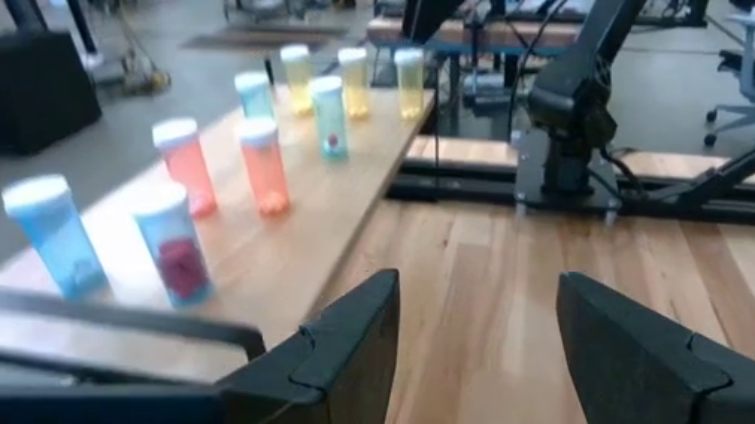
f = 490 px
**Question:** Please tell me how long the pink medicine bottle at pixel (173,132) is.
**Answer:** 6.5 centimetres.

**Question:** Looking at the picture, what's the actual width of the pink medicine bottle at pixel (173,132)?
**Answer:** 2.2 centimetres.

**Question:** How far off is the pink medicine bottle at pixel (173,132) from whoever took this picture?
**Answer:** 30.2 centimetres.

